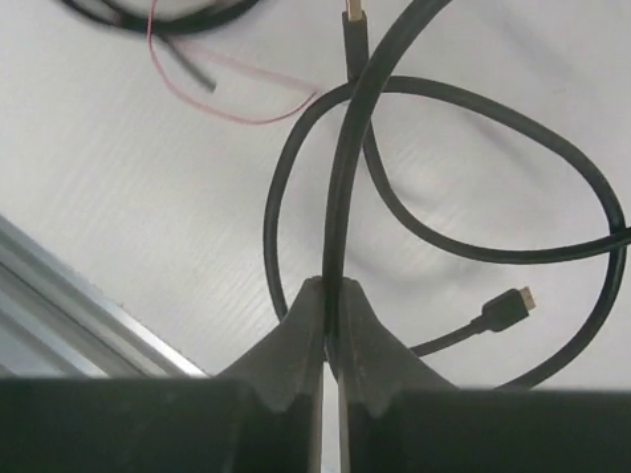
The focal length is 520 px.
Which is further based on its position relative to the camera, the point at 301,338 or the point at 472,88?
the point at 472,88

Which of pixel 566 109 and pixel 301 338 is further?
pixel 566 109

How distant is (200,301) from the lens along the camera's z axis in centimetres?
31.0

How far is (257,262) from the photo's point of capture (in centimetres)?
30.4

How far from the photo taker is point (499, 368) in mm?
307

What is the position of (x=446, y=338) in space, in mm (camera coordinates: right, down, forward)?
(78, 60, 303)

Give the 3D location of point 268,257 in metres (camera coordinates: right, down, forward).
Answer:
(-0.026, 0.011, 0.293)

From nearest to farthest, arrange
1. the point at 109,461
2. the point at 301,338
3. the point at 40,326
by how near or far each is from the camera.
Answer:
the point at 109,461, the point at 301,338, the point at 40,326

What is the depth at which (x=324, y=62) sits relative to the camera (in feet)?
0.923

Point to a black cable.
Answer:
[330,231]

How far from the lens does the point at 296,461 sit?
52 mm

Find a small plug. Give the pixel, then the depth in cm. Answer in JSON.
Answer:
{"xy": [521, 300], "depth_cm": 27.6}

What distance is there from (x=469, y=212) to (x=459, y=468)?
0.276 meters

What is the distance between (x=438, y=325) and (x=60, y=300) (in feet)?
0.750

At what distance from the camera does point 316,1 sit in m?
0.276

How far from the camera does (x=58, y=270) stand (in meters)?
0.312

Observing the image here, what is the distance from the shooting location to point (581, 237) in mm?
292

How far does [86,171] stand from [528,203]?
0.254 m

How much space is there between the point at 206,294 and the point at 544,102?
0.223 meters
